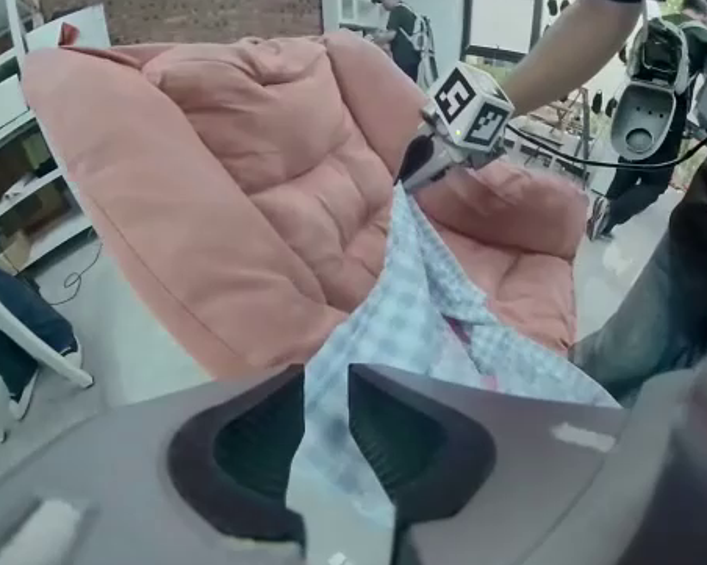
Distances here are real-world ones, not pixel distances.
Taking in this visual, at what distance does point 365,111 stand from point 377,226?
24.9 centimetres

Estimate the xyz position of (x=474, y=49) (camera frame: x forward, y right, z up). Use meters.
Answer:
(2.001, 1.673, 2.856)

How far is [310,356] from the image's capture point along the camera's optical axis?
12.8 centimetres

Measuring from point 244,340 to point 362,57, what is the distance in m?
0.581

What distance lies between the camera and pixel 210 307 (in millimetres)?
103

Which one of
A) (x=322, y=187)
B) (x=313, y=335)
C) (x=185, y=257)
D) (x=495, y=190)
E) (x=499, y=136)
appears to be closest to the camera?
(x=185, y=257)

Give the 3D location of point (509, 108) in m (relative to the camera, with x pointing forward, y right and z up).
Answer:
(0.204, 0.186, 0.189)

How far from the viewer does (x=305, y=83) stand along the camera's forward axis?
283 millimetres

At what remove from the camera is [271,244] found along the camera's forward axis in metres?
0.166

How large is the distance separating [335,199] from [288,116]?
152mm

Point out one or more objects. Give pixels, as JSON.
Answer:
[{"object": "cloth", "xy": [443, 310]}]

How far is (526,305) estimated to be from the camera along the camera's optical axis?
44.8 cm

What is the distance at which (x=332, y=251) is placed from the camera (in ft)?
1.120

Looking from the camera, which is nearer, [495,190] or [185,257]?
[185,257]

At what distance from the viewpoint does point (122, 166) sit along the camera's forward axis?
0.272 ft

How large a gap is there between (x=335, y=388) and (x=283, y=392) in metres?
0.047

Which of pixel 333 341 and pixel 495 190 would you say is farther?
pixel 495 190

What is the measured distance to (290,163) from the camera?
29.6 cm
